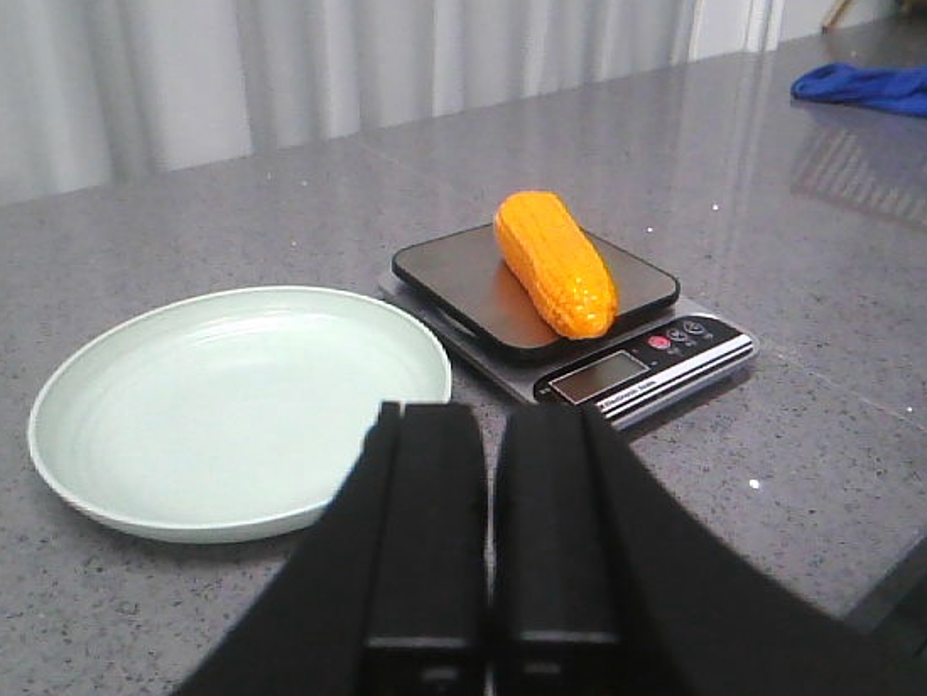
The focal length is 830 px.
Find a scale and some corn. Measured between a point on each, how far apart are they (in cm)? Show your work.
Scale: pixel (667, 348), depth ≈ 45.8 cm
Corn: pixel (547, 249), depth ≈ 46.0 cm
Offset in the image plane ≈ 8.6 cm
Depth offset = 46.0 - 45.8 = 0.2 cm
Distance = √(offset in the image plane² + depth offset²) = √(8.6² + 0.2²) = 8.6 cm
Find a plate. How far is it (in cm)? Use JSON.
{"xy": [213, 418], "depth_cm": 42.8}
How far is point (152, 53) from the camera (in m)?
0.704
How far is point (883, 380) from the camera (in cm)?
46.9
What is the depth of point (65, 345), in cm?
49.4
